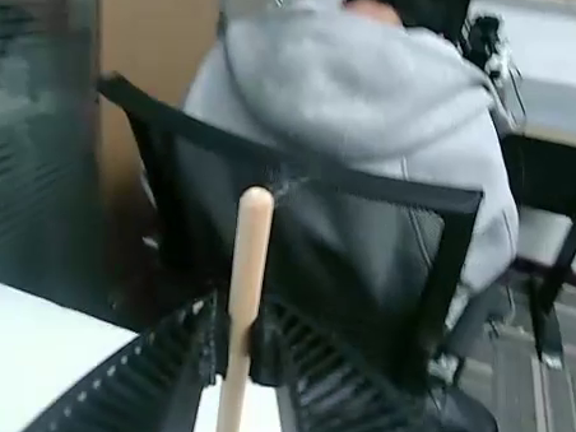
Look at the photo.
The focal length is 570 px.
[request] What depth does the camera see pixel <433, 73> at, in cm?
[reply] 65.9 cm
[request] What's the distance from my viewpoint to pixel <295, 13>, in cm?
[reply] 73.7 cm
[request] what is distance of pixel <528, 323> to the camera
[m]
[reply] 1.892 m
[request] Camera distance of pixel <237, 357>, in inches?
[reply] 5.3 in
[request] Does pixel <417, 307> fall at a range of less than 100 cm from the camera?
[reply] yes
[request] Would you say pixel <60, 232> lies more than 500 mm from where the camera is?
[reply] yes
